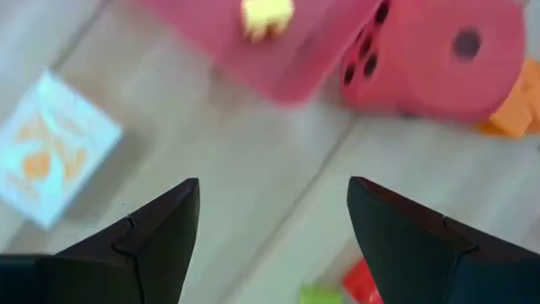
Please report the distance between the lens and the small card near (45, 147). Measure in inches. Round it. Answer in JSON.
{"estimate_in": 9}
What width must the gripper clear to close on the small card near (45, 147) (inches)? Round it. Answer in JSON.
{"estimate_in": 3}
